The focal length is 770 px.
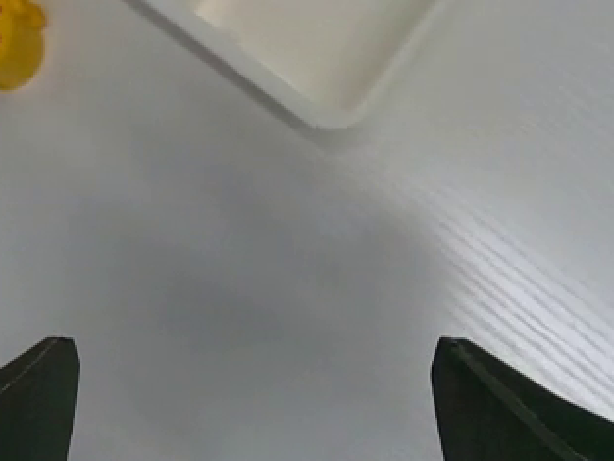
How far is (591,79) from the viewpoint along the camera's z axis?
1.006 feet

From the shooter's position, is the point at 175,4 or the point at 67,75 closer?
the point at 175,4

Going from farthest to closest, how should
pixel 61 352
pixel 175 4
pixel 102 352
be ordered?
pixel 102 352 > pixel 175 4 > pixel 61 352

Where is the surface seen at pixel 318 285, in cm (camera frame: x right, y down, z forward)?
(0.4, 2.2, 31.6)

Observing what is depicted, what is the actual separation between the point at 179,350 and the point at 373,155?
114 mm

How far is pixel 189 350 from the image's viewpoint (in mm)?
321

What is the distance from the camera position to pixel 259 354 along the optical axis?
1.042ft

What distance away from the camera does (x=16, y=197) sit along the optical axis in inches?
13.02

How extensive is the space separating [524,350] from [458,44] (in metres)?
0.124

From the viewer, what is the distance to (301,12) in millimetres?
316

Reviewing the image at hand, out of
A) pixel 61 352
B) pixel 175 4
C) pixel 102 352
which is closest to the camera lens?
pixel 61 352

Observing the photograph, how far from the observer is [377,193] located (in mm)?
314

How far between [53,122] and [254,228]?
0.099 m

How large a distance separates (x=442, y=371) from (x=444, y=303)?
16.7cm

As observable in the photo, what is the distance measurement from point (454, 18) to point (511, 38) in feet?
0.078

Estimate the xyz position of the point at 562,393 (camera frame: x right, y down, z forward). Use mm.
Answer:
(99, 64, 305)

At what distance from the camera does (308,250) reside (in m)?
0.316

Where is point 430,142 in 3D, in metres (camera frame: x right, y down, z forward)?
(0.049, -0.035, 0.312)

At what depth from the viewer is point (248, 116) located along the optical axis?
321mm

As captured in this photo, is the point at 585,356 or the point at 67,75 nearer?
the point at 585,356

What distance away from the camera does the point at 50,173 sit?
0.329 meters

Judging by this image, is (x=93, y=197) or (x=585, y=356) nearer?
(x=585, y=356)
